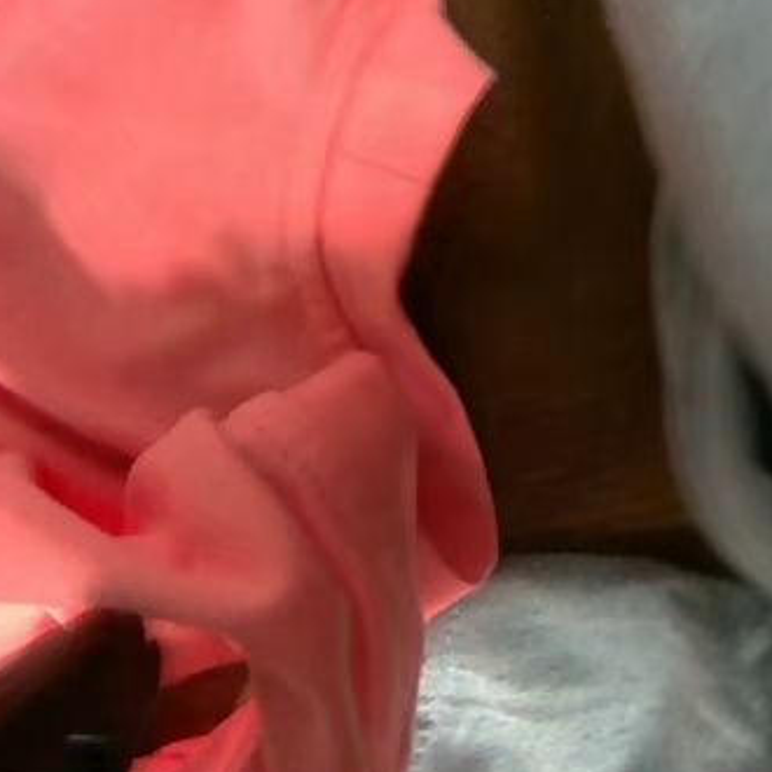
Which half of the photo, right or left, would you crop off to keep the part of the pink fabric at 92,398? right
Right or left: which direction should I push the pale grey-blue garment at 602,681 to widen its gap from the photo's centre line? right
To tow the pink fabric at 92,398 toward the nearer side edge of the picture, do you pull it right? no
